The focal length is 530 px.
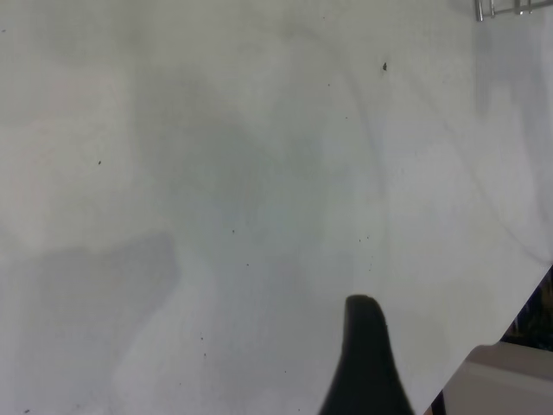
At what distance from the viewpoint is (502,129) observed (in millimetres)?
448

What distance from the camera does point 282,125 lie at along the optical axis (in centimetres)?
25.3

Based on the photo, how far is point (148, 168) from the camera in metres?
0.200

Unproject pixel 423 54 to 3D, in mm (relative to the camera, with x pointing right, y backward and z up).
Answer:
(92, -346, 103)

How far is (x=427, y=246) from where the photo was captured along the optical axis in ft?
1.199

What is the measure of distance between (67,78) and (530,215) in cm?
46.0

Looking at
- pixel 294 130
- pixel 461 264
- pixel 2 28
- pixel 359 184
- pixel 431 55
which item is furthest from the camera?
pixel 461 264

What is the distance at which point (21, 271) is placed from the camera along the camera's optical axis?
16.9 centimetres

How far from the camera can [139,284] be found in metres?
0.201

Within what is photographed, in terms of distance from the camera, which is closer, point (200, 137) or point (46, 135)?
point (46, 135)

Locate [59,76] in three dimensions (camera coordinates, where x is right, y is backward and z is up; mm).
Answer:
(-72, -173, 45)

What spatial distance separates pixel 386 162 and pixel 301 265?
94 millimetres

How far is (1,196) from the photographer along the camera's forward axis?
0.163 metres

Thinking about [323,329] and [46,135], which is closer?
[46,135]

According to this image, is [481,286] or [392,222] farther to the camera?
[481,286]

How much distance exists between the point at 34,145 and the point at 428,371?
0.309 m

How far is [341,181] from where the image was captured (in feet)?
0.951

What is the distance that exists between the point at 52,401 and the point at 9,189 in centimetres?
7.2

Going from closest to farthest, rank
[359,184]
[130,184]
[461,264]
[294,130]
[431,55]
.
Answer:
[130,184] < [294,130] < [359,184] < [431,55] < [461,264]

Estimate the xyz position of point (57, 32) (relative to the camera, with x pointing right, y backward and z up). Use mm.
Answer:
(-72, -172, 58)

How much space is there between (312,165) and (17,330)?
15.5 cm

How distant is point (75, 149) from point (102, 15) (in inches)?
1.85

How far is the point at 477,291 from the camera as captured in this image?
1.421ft
